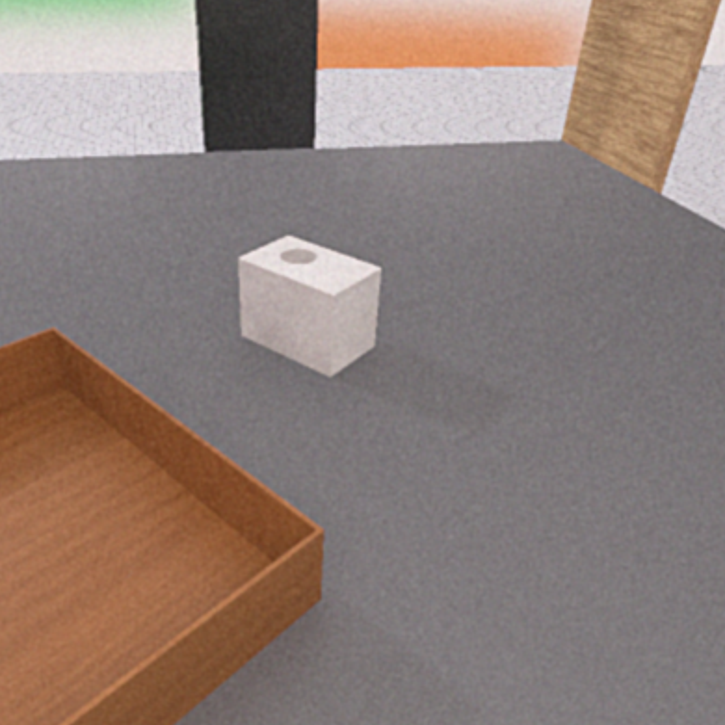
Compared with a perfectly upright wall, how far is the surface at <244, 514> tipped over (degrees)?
0 deg.
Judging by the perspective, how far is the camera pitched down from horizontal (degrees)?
33 deg.
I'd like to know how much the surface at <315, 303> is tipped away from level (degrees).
90 deg.
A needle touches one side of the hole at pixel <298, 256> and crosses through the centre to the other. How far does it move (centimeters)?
2.3 cm.
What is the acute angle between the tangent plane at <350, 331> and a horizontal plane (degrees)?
90 deg.
